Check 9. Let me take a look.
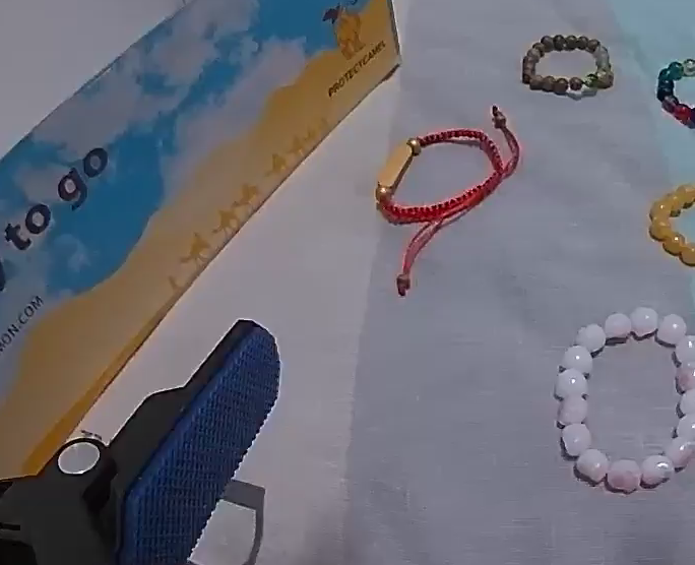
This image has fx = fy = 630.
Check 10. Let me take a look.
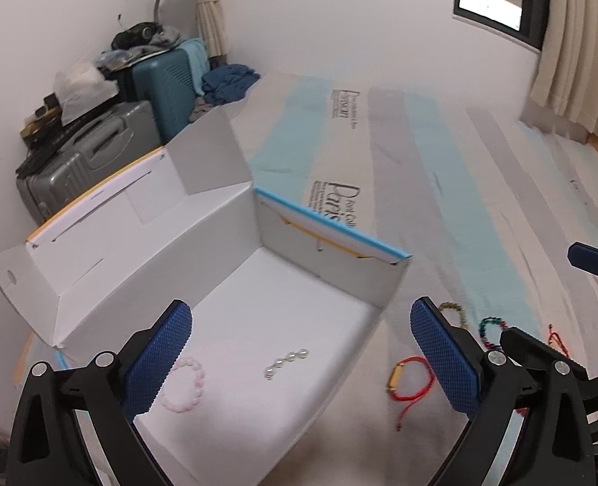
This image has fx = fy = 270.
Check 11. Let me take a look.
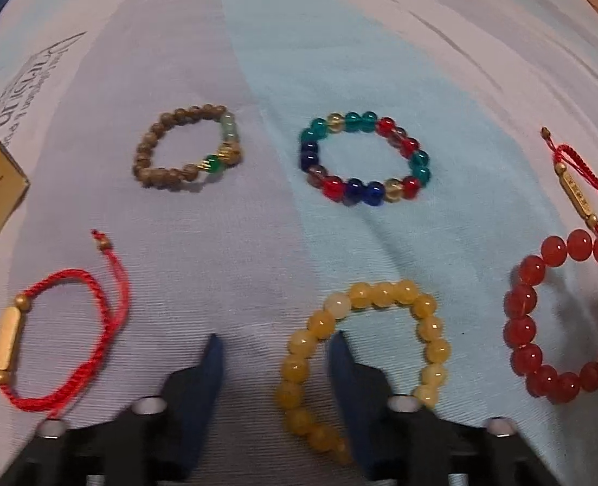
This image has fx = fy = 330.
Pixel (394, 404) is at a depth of 0.076 m.
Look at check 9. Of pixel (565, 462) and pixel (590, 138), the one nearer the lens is pixel (565, 462).
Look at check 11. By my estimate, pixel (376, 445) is 0.067 m from the camera.
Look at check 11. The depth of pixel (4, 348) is 0.095 m.
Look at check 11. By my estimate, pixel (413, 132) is 0.171 m from the camera.
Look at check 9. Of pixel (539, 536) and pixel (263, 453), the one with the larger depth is pixel (263, 453).
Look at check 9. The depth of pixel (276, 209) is 0.324 m.
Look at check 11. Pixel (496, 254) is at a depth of 0.135 m.
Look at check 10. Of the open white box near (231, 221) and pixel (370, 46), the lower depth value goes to the open white box near (231, 221).
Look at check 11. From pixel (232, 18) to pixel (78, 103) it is 0.165 m.
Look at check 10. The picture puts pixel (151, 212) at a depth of 0.471 m.
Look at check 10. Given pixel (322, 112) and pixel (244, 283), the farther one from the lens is pixel (322, 112).
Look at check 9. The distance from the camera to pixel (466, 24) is 0.393 m.
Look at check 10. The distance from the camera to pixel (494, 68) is 0.790 m.
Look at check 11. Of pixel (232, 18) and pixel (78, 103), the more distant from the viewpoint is pixel (232, 18).
